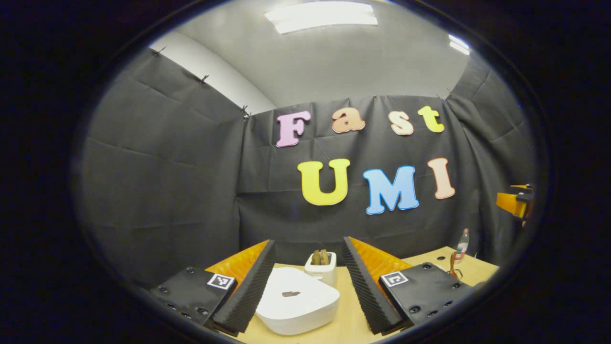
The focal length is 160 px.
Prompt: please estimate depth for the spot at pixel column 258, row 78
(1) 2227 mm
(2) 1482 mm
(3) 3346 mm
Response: 1

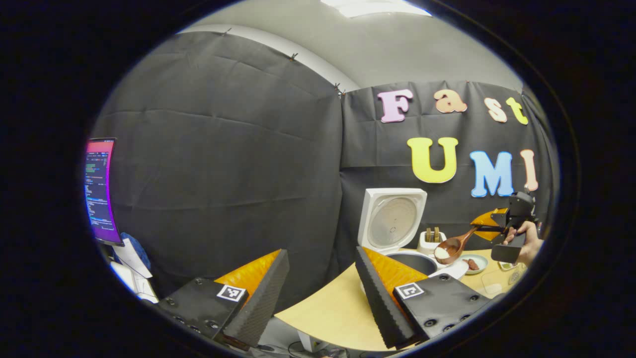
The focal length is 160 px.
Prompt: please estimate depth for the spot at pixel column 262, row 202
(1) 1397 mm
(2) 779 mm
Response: 2

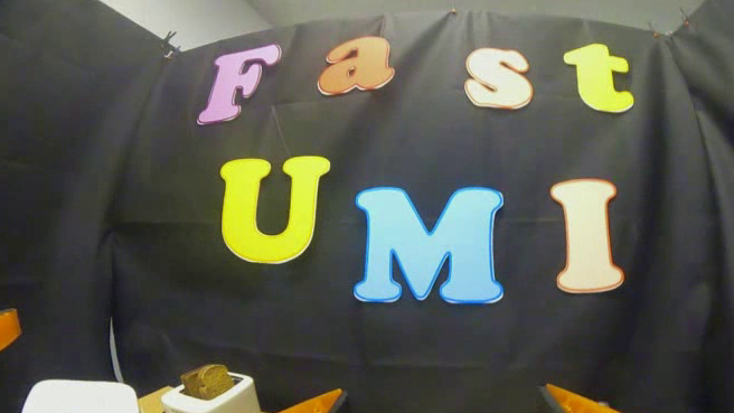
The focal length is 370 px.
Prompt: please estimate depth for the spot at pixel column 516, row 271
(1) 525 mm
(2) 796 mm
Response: 2

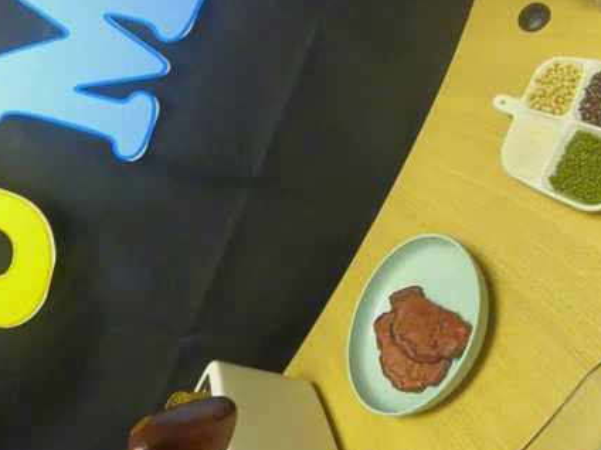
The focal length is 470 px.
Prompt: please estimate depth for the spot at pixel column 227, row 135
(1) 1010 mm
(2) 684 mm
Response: 2

